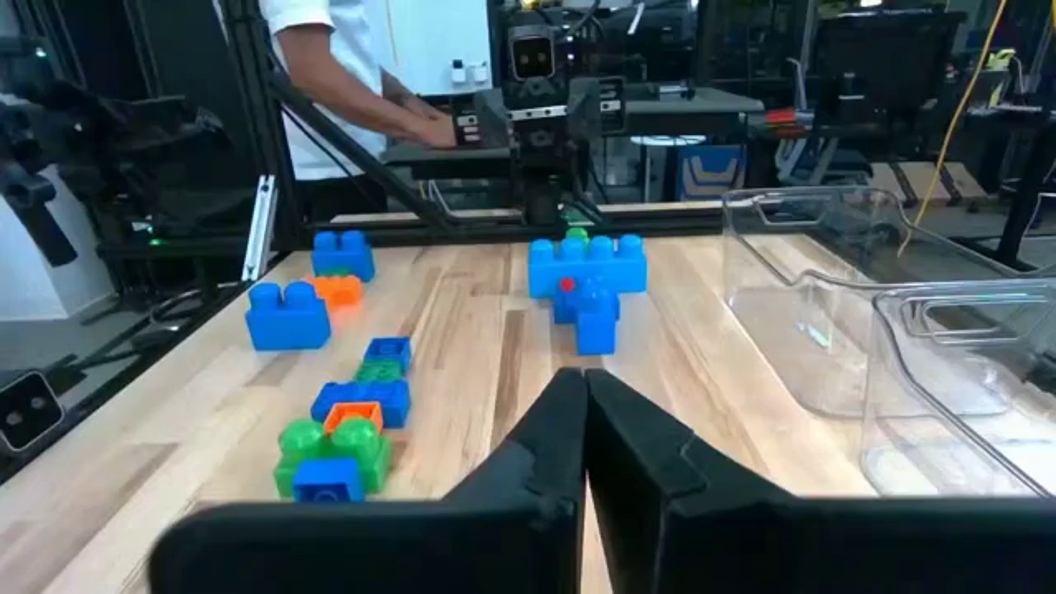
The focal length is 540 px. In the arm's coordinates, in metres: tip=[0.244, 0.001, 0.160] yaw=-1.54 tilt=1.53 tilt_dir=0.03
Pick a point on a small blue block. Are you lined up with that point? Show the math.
Small blue block: pixel (287, 322)
Where the gripper would land, going straight down: below the picture
Gap right in the picture ≈ -0.239 m
Gap up in the picture ≈ 0.344 m
Picture right, in the arm's axes = (cos(yaw), sin(yaw)) = (cos(-1.54), sin(-1.54)) = (0.031, -1.000)
Picture up, in the arm's axes = (-sin(yaw), cos(yaw)) = (1.000, 0.031)
Move = gap right × picture right + gap up × picture up = -0.239 × (0.031, -1.000) + 0.344 × (1.000, 0.031) = (0.337, 0.250) m
New position = tip + move = (0.244, 0.001) + (0.337, 0.250) = (0.581, 0.251) m
Length of the move = √(0.337² + 0.250²) = 0.420 m
Lined up (within 0.02 m)? 0.420 ≥ 0.02, so no
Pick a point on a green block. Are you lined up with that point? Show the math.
Green block: pixel (353, 439)
Where the gripper would land, going straight down: below the picture
Gap right in the picture ≈ -0.126 m
Gap up in the picture ≈ 0.174 m
Picture right, in the arm's axes = (cos(yaw), sin(yaw)) = (cos(-1.54), sin(-1.54)) = (0.031, -1.000)
Picture up, in the arm's axes = (-sin(yaw), cos(yaw)) = (1.000, 0.031)
Move = gap right × picture right + gap up × picture up = -0.126 × (0.031, -1.000) + 0.174 × (1.000, 0.031) = (0.170, 0.131) m
New position = tip + move = (0.244, 0.001) + (0.170, 0.131) = (0.414, 0.132) m
Length of the move = √(0.170² + 0.131²) = 0.215 m
Lined up (within 0.02 m)? 0.215 ≥ 0.02, so no
